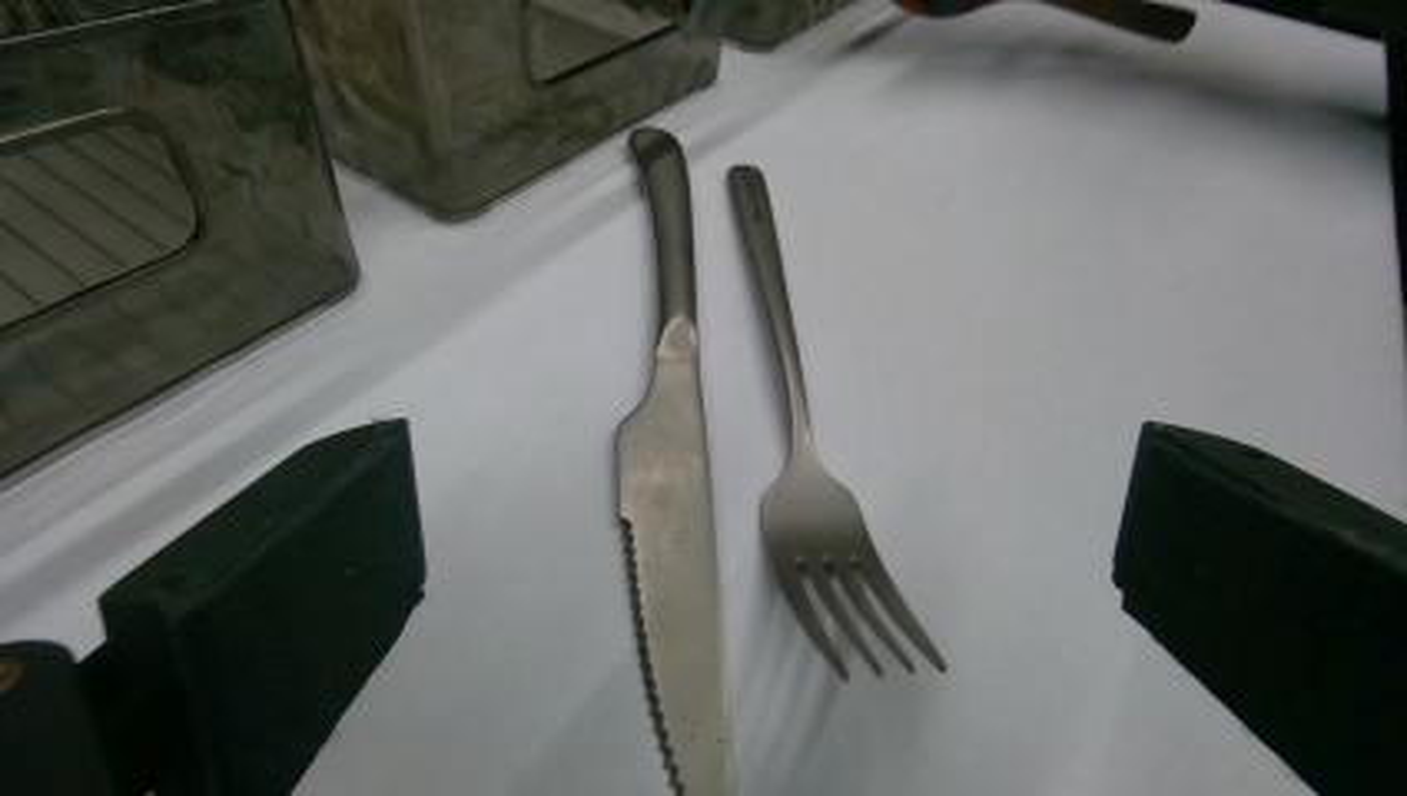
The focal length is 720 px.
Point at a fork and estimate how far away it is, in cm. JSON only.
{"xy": [817, 538], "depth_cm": 15.6}
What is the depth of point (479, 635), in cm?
13.6
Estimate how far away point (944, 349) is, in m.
0.206
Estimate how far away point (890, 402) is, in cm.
18.9
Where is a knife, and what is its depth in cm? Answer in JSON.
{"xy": [662, 439], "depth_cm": 17.1}
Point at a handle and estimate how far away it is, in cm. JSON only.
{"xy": [744, 177], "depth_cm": 25.0}
